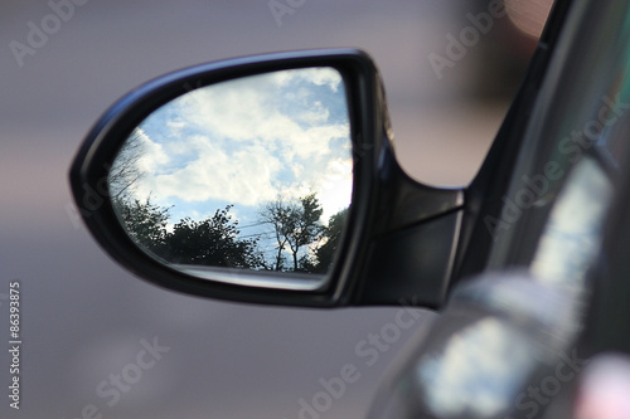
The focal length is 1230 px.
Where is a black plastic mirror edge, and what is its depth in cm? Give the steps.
Position in the image: (211, 74)
Edges: (74, 195), (377, 152)
Span in pixels = √((377 - 74)² + (195 - 152)²) = 306 px
Physical span ≈ 20.2 cm
Distance = focal length · physical span / span in pixels = 1230 · 20.2 / 306 = 81.2 cm
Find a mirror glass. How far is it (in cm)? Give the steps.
Position in the image: (242, 179)
Edges: (121, 219), (350, 144)
Span in pixels = √((350 - 121)² + (219 - 144)²) = 241 px
Physical span ≈ 16.7 cm
Distance = focal length · physical span / span in pixels = 1230 · 16.7 / 241 = 85.2 cm
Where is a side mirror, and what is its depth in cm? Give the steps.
Position in the image: (260, 183)
Edges: (74, 160), (456, 217)
Span in pixels = √((456 - 74)² + (217 - 160)²) = 386 px
Physical span ≈ 26.1 cm
Distance = focal length · physical span / span in pixels = 1230 · 26.1 / 386 = 83.2 cm
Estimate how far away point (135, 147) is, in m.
0.856
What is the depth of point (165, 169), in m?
0.878
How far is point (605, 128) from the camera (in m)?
0.615
